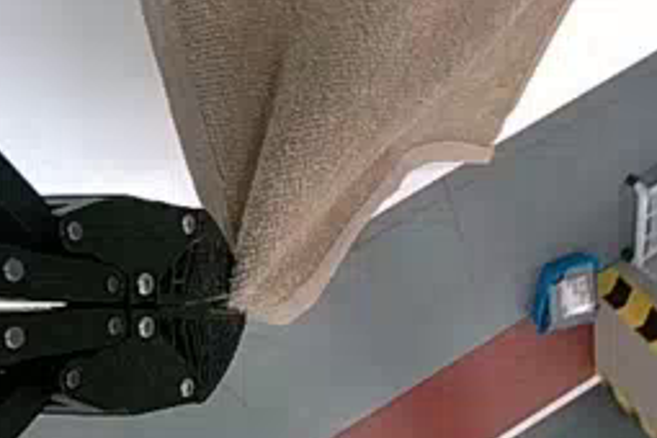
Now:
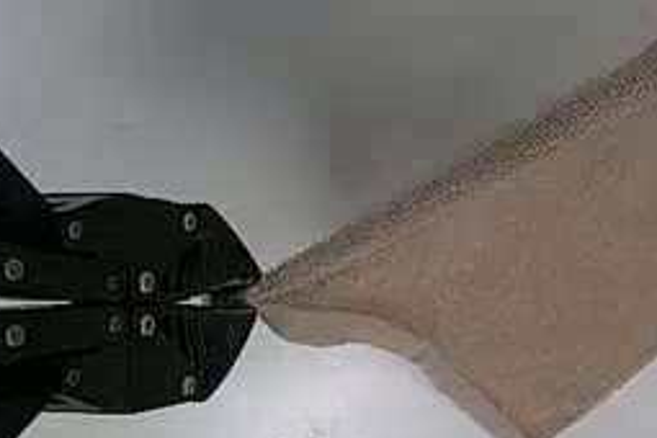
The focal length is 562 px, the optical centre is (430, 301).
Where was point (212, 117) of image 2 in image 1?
out of view
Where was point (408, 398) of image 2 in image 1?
out of view
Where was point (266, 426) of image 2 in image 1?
out of view
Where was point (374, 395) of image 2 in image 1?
out of view
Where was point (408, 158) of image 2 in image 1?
out of view
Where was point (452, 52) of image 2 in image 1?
out of view
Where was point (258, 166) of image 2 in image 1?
out of view
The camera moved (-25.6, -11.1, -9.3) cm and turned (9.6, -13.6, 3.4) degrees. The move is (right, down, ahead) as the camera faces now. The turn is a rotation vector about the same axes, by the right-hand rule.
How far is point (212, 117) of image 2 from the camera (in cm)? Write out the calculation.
Match in image 1: out of view, so can't triangulate
Estimated depth: about 23.8 cm
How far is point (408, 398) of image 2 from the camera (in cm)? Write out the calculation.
Match in image 1: out of view, so can't triangulate
Estimated depth: about 35.7 cm
